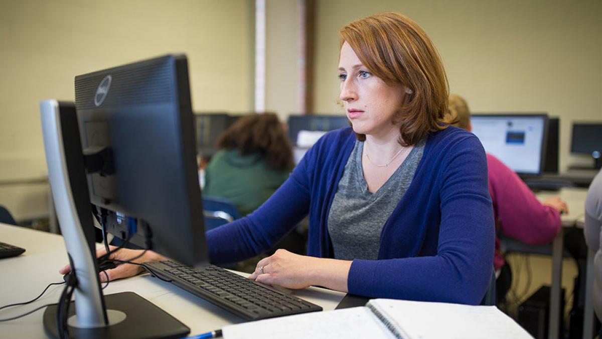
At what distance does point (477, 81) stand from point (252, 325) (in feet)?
18.1

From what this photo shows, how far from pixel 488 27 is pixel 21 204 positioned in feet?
15.8

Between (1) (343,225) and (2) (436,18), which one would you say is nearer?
(1) (343,225)

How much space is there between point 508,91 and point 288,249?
370 cm

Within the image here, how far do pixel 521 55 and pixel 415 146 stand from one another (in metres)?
4.88

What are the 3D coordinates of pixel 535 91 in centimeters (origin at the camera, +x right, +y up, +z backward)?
(243, 81, -547)

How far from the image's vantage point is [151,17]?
472cm

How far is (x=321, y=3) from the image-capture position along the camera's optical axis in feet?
22.0

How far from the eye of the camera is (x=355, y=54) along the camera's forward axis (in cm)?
119

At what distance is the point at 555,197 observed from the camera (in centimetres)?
240

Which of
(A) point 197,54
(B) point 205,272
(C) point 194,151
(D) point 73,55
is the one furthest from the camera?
(A) point 197,54

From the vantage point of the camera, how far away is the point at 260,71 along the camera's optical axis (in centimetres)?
602

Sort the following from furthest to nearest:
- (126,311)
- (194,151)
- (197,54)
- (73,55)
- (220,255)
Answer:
(197,54), (73,55), (220,255), (126,311), (194,151)

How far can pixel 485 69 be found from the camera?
226 inches

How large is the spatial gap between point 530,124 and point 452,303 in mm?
2358

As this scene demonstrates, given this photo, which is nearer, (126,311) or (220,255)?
(126,311)

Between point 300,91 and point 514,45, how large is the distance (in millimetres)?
2516

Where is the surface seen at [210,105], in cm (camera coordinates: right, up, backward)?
(-93, 66, -542)

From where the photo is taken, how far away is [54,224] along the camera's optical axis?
12.4 feet

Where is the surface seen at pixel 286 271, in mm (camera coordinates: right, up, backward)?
(-27, -193, -1001)

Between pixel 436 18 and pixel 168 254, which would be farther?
pixel 436 18

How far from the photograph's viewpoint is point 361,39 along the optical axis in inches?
46.8

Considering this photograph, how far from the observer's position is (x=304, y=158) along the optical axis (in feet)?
4.65
